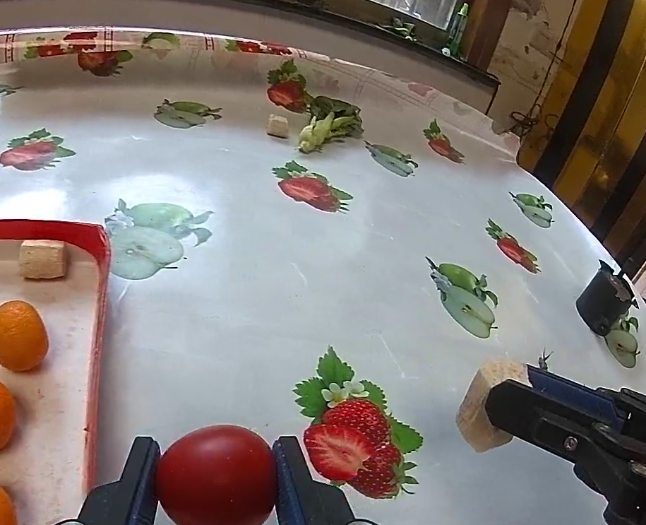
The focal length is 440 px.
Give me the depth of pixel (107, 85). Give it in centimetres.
I'd estimate 49.4 centimetres.
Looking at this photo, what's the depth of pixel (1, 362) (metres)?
About 0.161 metres from the camera.
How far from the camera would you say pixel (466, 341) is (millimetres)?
The depth is 325 millimetres.
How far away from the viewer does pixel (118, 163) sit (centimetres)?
35.5 centimetres.
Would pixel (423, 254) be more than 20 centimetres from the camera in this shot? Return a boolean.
true
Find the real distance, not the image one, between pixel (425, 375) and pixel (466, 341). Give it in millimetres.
Around 65 millimetres.
